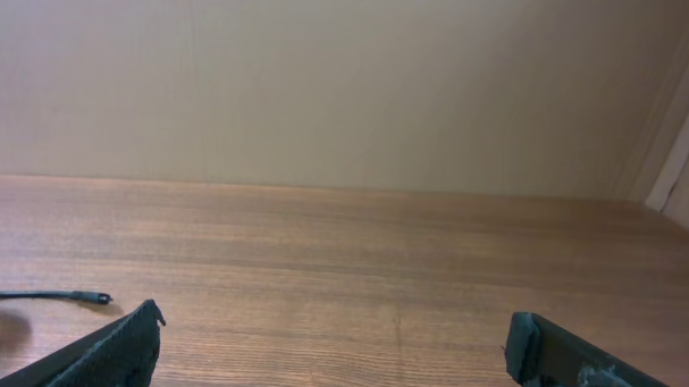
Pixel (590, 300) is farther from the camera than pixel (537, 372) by 31.2 centimeters.
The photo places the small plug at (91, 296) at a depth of 35.2 centimeters.
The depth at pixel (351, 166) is 61.8 centimeters.
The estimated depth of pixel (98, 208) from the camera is 52.6 centimeters.
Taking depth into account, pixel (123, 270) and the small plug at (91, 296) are 5.2 centimeters apart.
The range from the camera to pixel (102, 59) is 54.1 centimeters.
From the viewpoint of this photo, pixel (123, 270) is 40.1 centimeters away.
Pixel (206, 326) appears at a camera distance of 33.7 centimeters.
